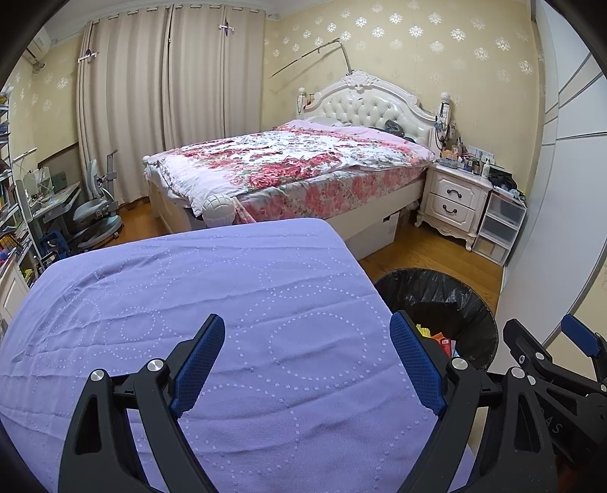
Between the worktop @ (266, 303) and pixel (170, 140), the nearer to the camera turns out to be the worktop @ (266, 303).
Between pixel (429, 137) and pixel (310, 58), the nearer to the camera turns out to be pixel (429, 137).
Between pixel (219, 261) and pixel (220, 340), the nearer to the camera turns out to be pixel (220, 340).
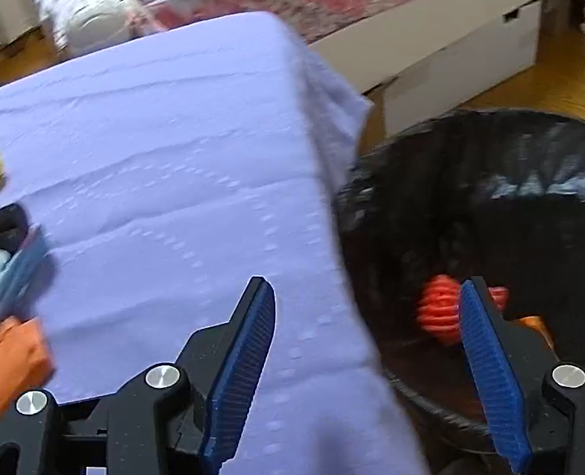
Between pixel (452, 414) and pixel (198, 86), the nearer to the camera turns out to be pixel (452, 414).
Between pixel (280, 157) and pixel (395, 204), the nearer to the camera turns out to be pixel (280, 157).
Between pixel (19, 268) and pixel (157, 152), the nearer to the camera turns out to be pixel (19, 268).
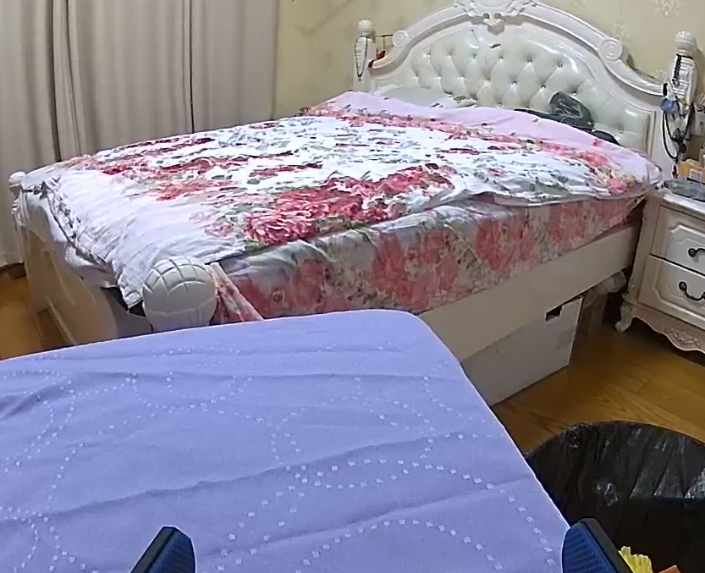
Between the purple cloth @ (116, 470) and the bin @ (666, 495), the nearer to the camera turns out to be the purple cloth.
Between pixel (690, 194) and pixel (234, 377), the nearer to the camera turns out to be pixel (234, 377).
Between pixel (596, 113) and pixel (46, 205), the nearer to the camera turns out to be pixel (46, 205).
